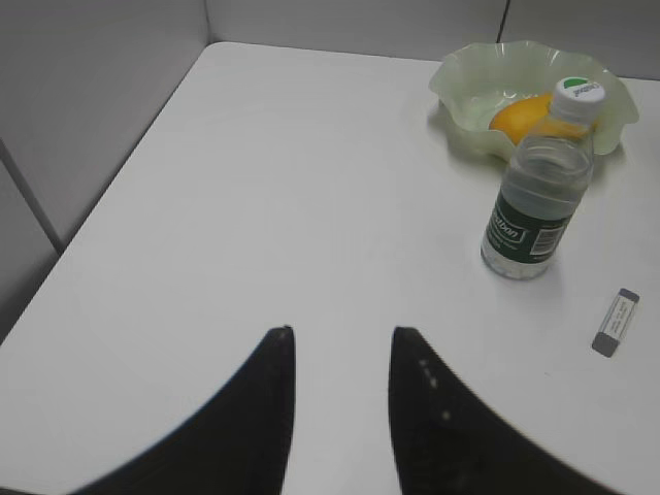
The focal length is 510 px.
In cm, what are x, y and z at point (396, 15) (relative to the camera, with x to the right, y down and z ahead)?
(8.6, -27.6, 65.9)

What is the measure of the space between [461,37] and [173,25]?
36.3cm

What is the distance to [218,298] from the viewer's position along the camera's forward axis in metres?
0.425

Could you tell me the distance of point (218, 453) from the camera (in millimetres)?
70

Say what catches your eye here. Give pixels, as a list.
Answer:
- water bottle (536,202)

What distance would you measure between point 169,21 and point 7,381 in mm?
420

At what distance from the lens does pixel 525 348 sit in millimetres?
395

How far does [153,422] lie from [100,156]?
0.272 m

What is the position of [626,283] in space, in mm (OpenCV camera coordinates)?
(255, 46, 439)

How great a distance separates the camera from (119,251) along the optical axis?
459 millimetres

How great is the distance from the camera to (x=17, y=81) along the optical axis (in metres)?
0.381

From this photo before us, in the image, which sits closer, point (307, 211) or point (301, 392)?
point (301, 392)

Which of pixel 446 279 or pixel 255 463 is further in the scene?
pixel 446 279

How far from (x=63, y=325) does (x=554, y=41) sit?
0.640m

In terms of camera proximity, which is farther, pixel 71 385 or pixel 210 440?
pixel 71 385

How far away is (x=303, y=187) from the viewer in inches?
20.44

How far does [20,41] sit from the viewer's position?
1.237 ft

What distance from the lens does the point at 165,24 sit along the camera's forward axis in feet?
1.933
